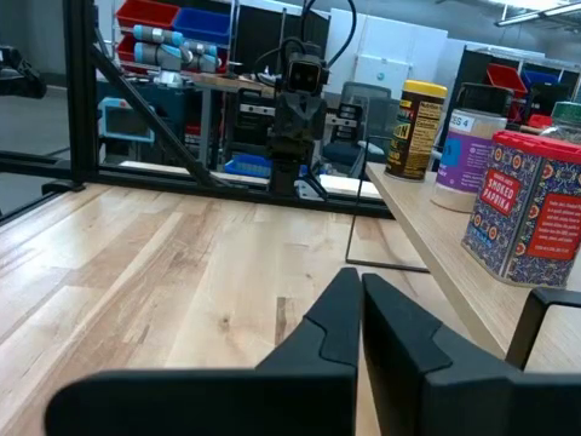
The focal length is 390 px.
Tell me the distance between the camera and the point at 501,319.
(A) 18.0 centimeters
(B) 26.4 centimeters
A
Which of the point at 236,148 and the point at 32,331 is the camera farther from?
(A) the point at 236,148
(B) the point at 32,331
A
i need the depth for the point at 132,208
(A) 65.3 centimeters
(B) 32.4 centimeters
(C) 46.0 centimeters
A
